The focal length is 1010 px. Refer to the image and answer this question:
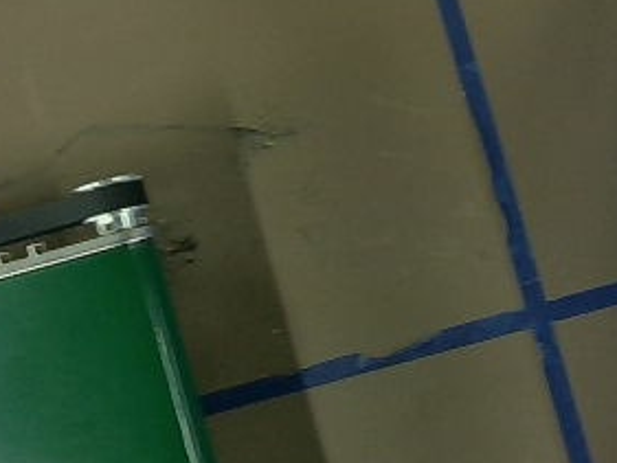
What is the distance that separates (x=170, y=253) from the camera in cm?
46.2

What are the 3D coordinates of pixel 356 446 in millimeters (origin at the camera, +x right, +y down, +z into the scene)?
(22, 96, 458)

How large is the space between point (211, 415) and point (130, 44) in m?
0.171

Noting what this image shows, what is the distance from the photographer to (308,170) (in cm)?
45.9

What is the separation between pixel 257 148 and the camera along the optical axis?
1.509 ft

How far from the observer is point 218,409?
1.512 ft

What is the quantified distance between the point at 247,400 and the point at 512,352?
0.121m

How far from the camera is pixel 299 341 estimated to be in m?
0.459

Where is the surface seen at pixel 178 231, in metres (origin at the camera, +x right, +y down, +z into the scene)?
(-0.058, 0.000, 0.462)

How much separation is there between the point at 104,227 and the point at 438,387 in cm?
16.5

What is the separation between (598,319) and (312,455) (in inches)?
5.59

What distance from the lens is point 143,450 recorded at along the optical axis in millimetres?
397

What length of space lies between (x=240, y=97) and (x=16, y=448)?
0.576ft

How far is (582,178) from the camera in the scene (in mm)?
452

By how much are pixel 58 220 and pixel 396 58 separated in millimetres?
165

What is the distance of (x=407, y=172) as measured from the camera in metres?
0.456

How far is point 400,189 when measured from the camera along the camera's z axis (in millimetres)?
456

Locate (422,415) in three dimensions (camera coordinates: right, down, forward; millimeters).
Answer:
(51, 83, 456)
